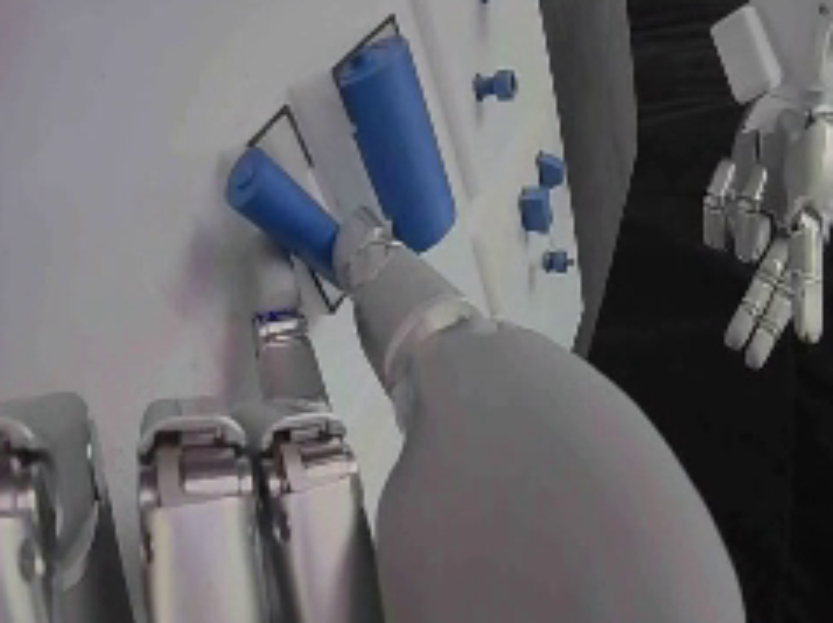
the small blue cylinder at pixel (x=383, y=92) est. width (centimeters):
2.5
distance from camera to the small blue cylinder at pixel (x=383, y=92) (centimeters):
14.2
